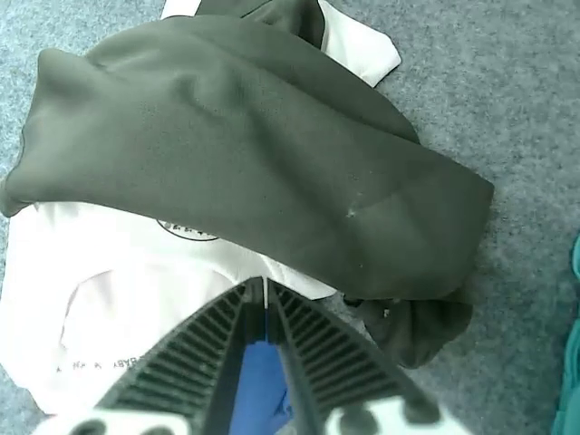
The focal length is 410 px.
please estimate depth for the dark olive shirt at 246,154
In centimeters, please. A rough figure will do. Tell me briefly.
About 16 cm from the camera.
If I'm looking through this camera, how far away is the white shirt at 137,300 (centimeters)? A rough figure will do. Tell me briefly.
About 17 cm from the camera.
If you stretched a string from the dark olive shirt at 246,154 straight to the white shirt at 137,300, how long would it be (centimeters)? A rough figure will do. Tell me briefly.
Somewhere around 7 cm.
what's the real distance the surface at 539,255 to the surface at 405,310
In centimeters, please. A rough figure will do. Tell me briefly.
Just about 9 cm.
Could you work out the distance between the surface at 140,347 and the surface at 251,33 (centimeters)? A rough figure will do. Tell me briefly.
That's roughly 15 cm.
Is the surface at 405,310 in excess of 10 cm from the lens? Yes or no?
Yes.
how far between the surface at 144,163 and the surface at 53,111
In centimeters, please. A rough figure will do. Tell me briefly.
5 cm
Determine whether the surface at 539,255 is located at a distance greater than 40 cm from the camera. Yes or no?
No.
